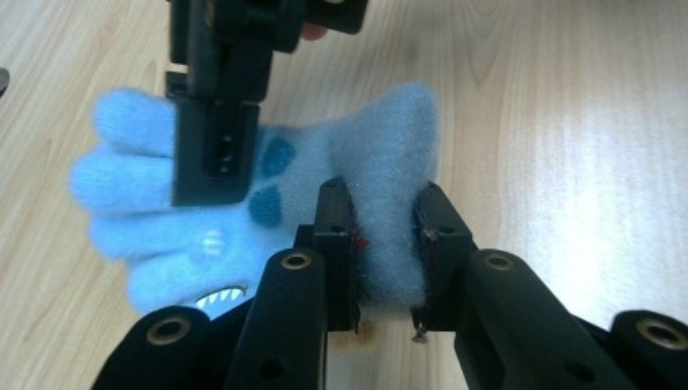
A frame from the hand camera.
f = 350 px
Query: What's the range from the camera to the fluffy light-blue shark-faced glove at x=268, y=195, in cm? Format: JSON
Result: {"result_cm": 11.9}
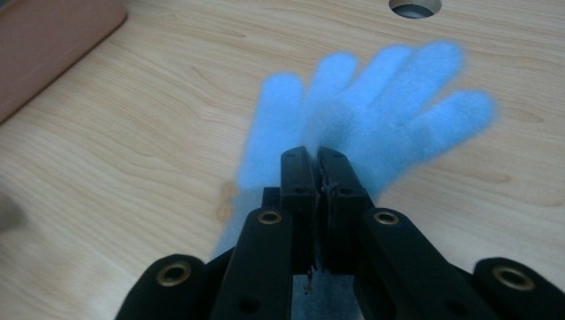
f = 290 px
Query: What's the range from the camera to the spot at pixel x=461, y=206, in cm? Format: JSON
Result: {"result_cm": 18.4}
